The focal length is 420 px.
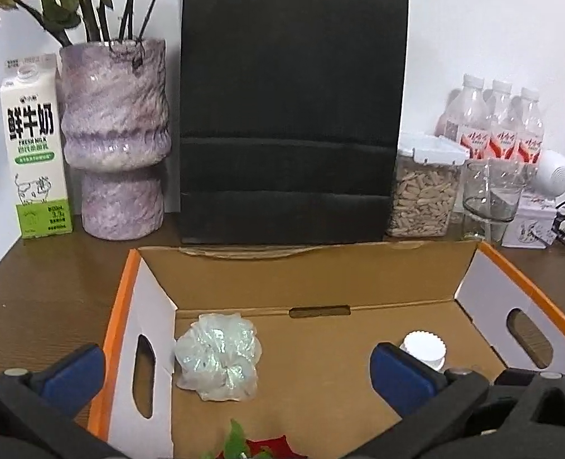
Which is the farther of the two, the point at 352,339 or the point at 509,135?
the point at 509,135

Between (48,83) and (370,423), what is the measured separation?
18.90 inches

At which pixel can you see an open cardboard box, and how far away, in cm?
[320,286], 37.4 cm

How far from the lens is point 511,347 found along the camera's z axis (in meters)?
0.32

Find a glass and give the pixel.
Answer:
[493,197]

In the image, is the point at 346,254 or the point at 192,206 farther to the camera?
the point at 192,206

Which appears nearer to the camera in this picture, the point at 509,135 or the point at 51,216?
the point at 51,216

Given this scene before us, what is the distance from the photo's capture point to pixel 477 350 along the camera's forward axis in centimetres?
34.3

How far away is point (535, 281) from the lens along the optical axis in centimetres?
46.2

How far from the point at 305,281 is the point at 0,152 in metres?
0.49

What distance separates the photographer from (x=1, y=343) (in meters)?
0.30

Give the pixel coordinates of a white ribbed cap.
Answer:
[425, 349]

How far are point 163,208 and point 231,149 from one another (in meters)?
0.14

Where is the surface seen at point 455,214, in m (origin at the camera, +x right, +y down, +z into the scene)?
(0.245, -0.022, 0.553)

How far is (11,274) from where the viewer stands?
399 mm

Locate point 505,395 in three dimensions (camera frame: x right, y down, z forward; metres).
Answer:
(0.055, 0.039, 0.085)

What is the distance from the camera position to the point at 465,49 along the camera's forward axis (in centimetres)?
55.3

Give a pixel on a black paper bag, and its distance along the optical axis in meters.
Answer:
[290,105], 0.452 meters

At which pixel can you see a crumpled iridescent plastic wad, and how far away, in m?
(218,357), 0.262 m

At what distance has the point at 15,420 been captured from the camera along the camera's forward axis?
0.07 m

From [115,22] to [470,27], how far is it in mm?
499

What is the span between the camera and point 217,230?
495 mm

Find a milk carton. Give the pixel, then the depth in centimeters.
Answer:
(37, 150), 43.8 centimeters
